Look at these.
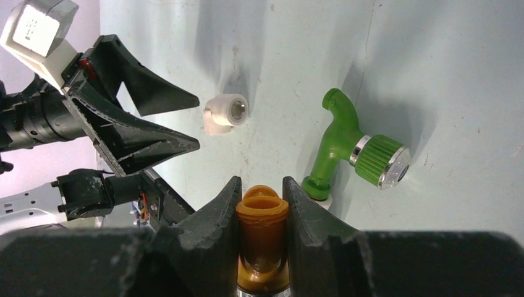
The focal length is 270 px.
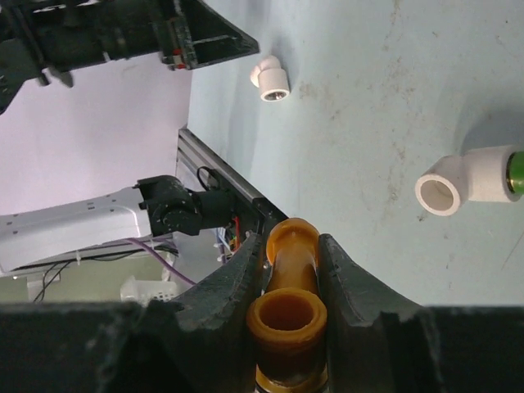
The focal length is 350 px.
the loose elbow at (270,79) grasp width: 4.1 centimeters
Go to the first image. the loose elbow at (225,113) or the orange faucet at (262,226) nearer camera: The orange faucet
